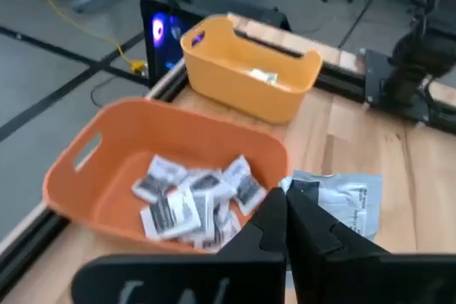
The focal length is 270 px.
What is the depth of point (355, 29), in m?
2.890
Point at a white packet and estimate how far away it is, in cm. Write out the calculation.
Location: (170, 218)
Opposite edges: (145, 230), (195, 205)
Size in pixels = sqrt((195 - 145)^2 + (230 - 205)^2) = 56 px
True size ≈ 5.5 cm
Depth = focal length * true size / size in pixels = 270 * 5.5 / 56 = 26.5 cm
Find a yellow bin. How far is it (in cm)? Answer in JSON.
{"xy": [256, 79], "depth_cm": 37.8}
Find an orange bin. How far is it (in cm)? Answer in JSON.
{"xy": [143, 127], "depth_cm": 32.3}
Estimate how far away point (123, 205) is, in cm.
29.8
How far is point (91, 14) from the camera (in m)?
2.065
